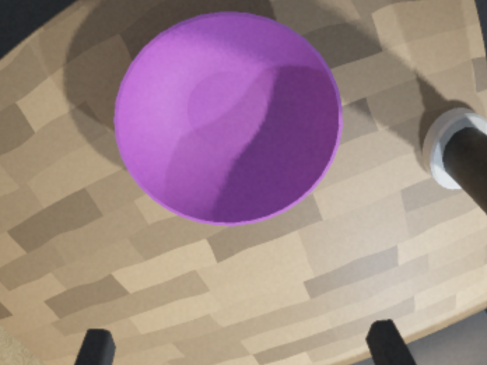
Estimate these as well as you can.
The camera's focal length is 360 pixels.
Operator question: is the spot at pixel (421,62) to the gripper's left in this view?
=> No.
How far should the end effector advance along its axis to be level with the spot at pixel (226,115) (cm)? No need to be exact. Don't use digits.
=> Twenty-four centimetres.
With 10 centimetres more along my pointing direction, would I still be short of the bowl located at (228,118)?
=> Yes.
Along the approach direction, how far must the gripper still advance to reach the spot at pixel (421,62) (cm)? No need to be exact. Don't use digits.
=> Twenty-four centimetres.
